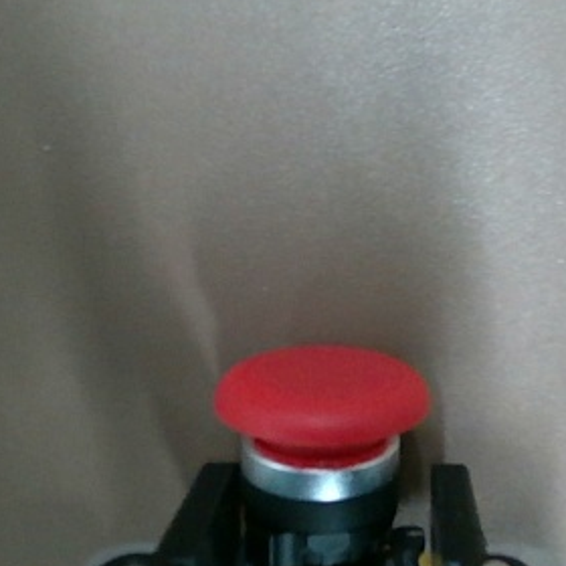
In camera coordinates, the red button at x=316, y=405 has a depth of 13 centimeters.
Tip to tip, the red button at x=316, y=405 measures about 4 centimeters.
